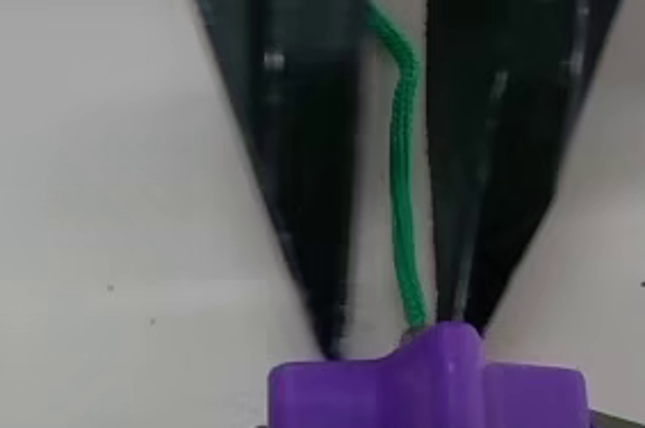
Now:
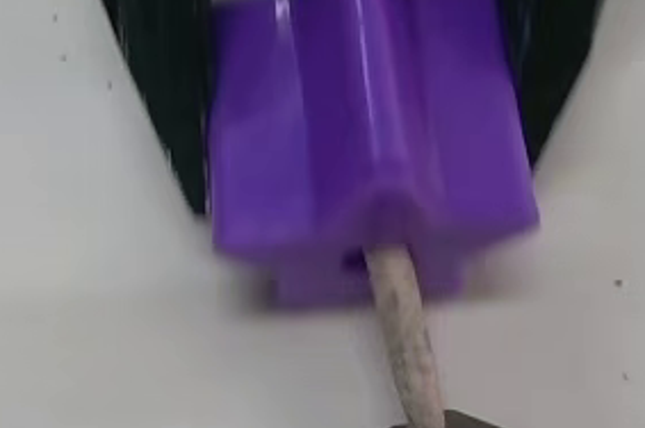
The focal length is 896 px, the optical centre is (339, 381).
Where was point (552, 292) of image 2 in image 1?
out of view
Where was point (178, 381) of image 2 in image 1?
out of view
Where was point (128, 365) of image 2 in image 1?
out of view
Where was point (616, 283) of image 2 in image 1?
out of view
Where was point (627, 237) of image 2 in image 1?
out of view
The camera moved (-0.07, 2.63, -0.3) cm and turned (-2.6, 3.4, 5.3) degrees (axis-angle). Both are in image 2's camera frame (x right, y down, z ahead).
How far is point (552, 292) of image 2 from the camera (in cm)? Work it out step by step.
In image 1: out of view, so can't triangulate
Depth by eye ≈ 10.8 cm
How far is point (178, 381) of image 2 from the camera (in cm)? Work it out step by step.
In image 1: out of view, so can't triangulate
Depth by eye ≈ 10.4 cm
